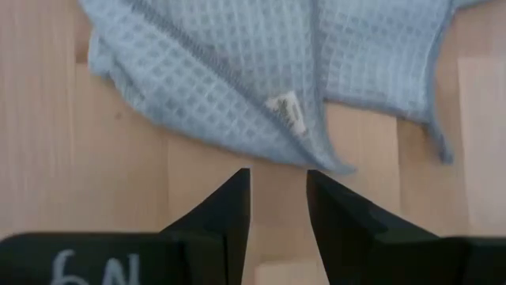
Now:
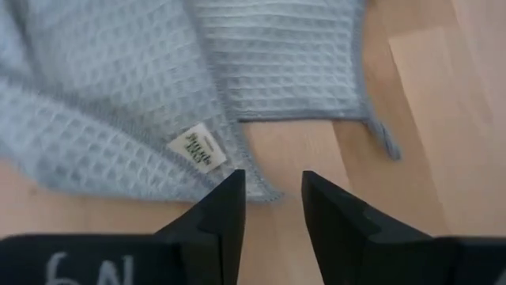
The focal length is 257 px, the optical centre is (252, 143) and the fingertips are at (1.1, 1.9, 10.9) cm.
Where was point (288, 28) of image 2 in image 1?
[383, 26]
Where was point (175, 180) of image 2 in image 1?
[268, 137]
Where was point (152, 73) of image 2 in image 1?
[261, 33]
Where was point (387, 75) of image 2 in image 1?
[449, 89]
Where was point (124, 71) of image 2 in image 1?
[235, 24]
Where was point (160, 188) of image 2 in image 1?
[253, 141]
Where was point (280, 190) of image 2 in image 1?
[351, 166]
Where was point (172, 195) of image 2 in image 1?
[262, 150]
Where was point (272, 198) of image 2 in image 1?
[345, 172]
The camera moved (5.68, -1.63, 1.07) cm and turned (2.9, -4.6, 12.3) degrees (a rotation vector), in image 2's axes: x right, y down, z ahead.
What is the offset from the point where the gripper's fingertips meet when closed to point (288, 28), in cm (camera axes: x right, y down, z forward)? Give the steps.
In image 1: (383, 26)
Lens distortion: small
With the camera's turn undone = (383, 26) rotated by (-2.9, 4.6, -12.3) degrees = (379, 9)
Parallax in x = 379 - 288 = 91 px
Pixels from centre = 379 - 252 = 127 px
Depth = (focal length * move right - pixels from centre * move ahead) / parallax = (257 * 5.68 - 127 * 1.07) / 91 = (1459.76 - 135.89) / 91 = 1323.87 / 91 = 14.5 cm
Right of the camera = (x - centre x) * depth / focal length = (288 - 252) * 14.5 / 257 = 2.0 cm
Down from the camera = (y - centre y) * depth / focal length = (28 - 143) * 14.5 / 257 = -6.5 cm
From the fingertips = (right, down, depth) - fingertips = (2.0, -6.5, 14.5) - (1.1, 1.9, 10.9) = (0.9, -8.4, 3.6) cm
Between the fingers? no
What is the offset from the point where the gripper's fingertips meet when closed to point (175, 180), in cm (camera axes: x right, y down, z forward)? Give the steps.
In image 1: (268, 137)
Lens distortion: small
With the camera's turn undone = (268, 137) rotated by (-2.9, 4.6, -12.3) degrees = (288, 144)
Parallax in x = 288 - 175 = 113 px
Pixels from centre = 288 - 252 = 36 px
Depth = (focal length * move right - pixels from centre * move ahead) / parallax = (257 * 5.68 - 36 * 1.07) / 113 = (1459.76 - 38.52) / 113 = 1421.24 / 113 = 12.6 cm
Right of the camera = (x - centre x) * depth / focal length = (175 - 252) * 12.6 / 257 = -3.8 cm
Down from the camera = (y - centre y) * depth / focal length = (180 - 143) * 12.6 / 257 = 1.8 cm
From the fingertips = (right, down, depth) - fingertips = (-3.8, 1.8, 12.6) - (1.1, 1.9, 10.9) = (-4.9, -0.1, 1.7) cm
Between the fingers? no
